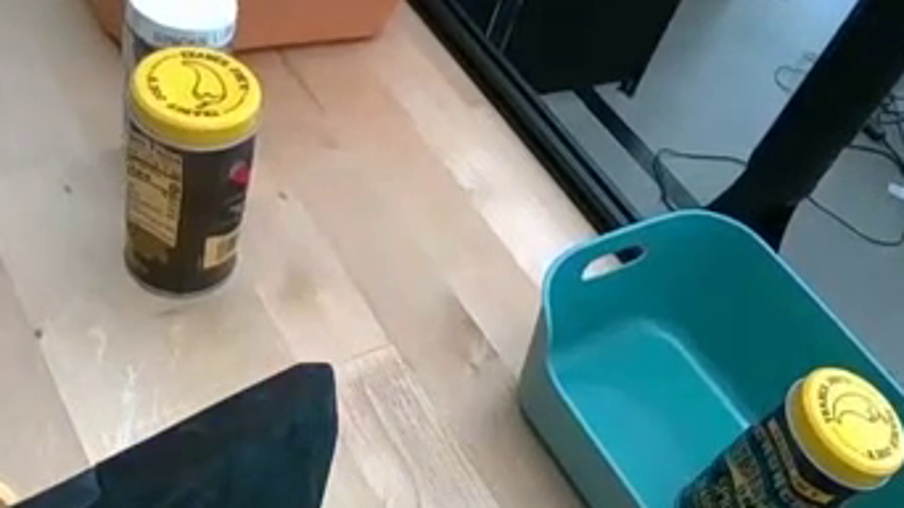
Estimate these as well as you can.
<question>From the camera's view, if a tape measure were pulled out from the yellow-lidded spice jar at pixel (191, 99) to reach the gripper, which way would it extend, left or right?
Options: right | left</question>
<answer>right</answer>
<question>Where, left or right, would the yellow-lidded spice jar be in a top-bottom flipped copy of the picture?
Options: right | left</question>
<answer>left</answer>
